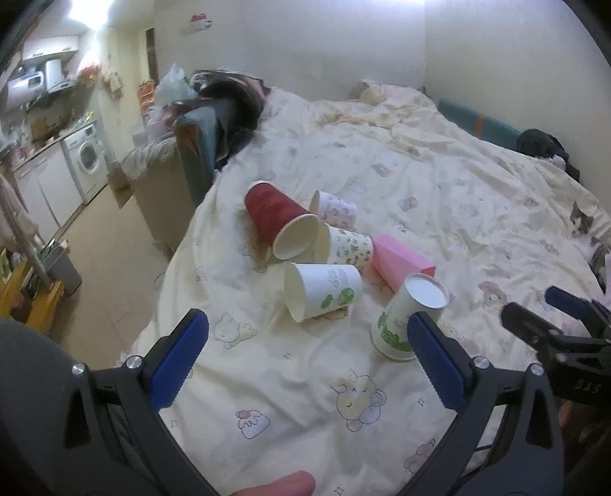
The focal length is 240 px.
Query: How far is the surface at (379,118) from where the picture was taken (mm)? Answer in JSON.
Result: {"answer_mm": 1101}
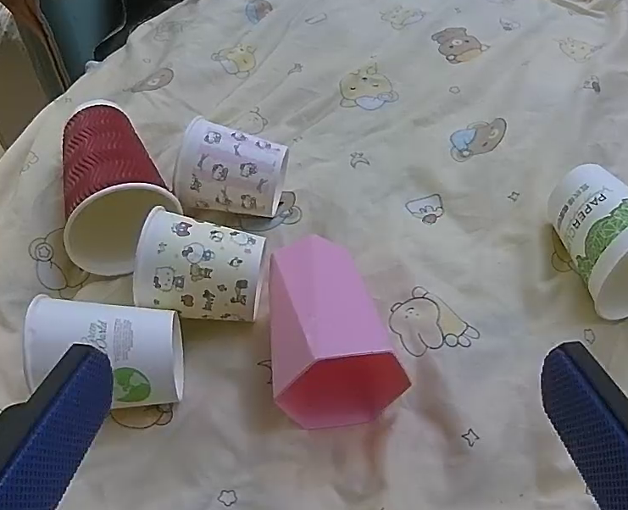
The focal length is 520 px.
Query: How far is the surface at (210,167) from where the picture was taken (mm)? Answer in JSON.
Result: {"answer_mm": 349}
